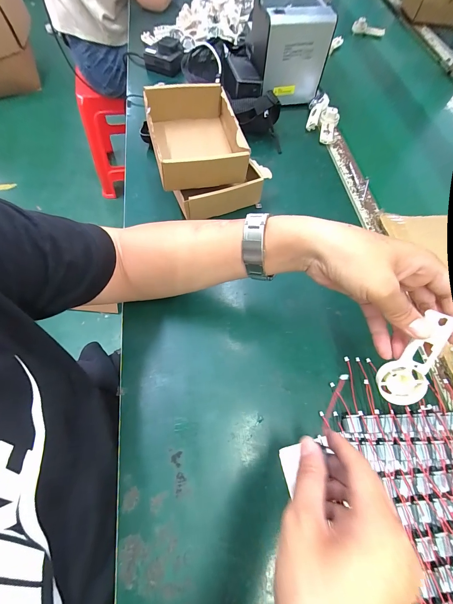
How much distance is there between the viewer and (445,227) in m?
0.486

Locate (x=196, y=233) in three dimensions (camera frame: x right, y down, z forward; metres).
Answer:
(-0.032, -0.073, 0.292)

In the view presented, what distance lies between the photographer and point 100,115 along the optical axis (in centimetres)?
111.8

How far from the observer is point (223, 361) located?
362 millimetres

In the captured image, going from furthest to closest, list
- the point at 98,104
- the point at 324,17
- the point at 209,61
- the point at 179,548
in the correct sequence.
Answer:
the point at 98,104, the point at 209,61, the point at 324,17, the point at 179,548

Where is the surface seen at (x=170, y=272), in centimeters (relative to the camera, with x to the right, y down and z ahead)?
(-6.5, -3.4, 31.5)

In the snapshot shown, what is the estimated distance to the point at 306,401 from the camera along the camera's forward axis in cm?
34.1

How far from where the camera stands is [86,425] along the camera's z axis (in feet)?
0.993

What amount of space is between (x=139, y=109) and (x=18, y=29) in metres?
1.654

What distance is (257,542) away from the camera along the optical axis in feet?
0.920

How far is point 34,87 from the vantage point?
1.653m

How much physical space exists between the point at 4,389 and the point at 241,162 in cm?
38.3

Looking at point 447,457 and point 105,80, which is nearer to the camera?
point 447,457

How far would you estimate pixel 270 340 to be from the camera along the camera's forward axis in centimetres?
37.8

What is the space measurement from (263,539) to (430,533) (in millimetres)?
167

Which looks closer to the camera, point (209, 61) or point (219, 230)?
point (219, 230)

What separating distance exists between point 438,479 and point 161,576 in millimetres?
304

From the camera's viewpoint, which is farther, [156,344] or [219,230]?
[156,344]

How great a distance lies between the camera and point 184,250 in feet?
0.980

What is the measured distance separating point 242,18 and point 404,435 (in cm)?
99.6

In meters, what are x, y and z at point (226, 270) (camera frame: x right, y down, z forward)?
(0.000, -0.034, 0.298)

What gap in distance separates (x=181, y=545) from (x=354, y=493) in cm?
20.3

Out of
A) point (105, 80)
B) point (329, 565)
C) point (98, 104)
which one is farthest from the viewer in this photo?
point (98, 104)
